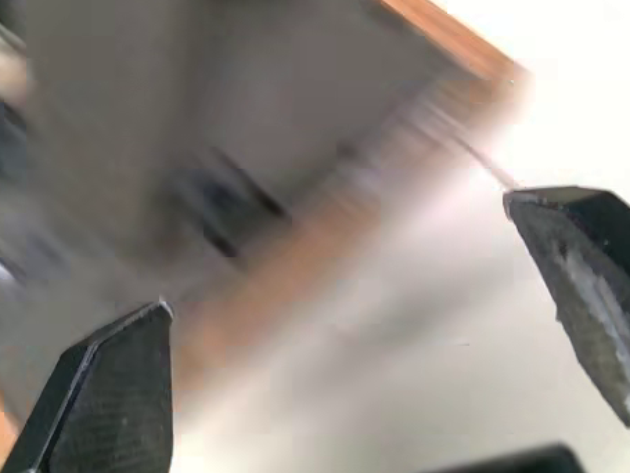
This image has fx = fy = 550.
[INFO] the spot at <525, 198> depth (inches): 4.0
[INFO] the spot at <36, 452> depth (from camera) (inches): 2.5
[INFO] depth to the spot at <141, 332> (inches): 3.8
